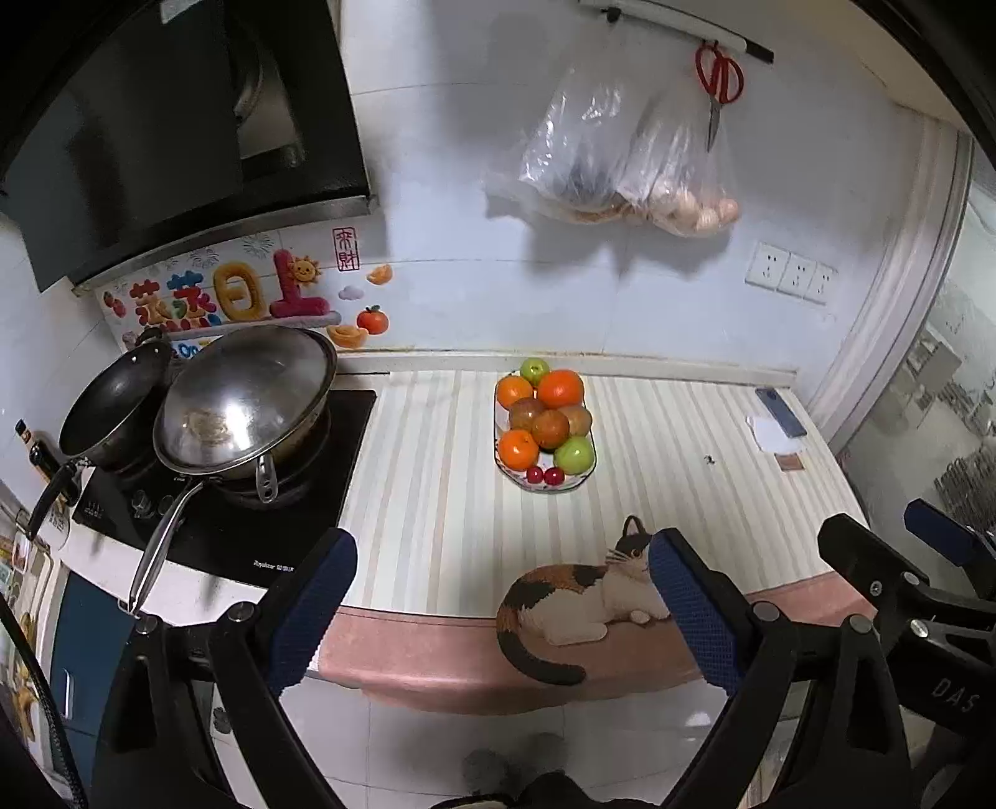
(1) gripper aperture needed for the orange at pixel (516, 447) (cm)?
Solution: about 5.5 cm
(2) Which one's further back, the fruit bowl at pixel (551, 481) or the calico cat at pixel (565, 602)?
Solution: the fruit bowl
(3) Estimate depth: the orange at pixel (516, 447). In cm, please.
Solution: about 54.8 cm
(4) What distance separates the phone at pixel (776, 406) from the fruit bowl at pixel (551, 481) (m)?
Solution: about 0.604 m
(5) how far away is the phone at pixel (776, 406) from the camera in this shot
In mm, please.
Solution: about 719 mm
